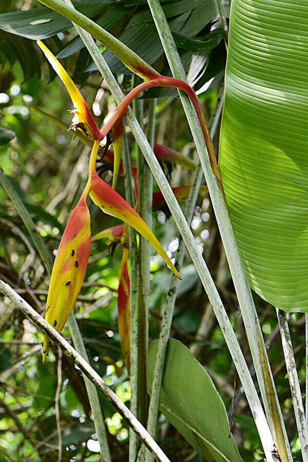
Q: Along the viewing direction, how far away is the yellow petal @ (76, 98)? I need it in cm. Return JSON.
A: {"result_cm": 57.7}
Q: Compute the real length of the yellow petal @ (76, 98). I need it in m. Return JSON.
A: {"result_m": 0.105}
